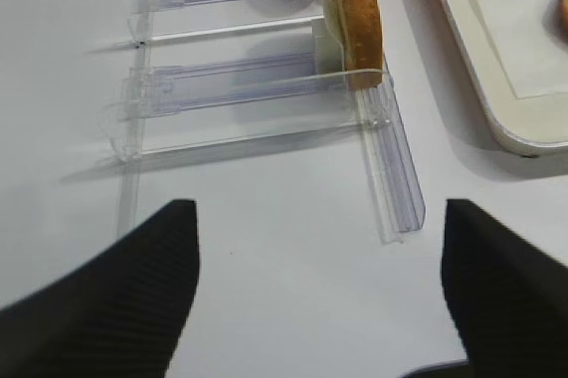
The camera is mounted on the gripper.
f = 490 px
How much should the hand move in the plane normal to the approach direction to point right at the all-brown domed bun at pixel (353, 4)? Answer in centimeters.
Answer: 2.0 centimeters to the right and 3.1 centimeters up.
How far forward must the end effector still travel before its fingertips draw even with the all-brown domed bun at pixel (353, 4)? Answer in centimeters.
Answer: 17.3 centimeters.
